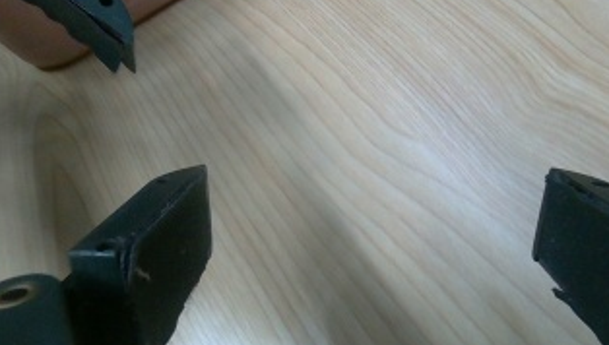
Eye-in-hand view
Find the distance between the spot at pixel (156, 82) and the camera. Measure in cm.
roughly 21.2 centimeters
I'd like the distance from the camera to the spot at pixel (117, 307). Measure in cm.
roughly 6.6 centimeters
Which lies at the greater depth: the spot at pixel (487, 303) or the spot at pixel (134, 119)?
the spot at pixel (134, 119)
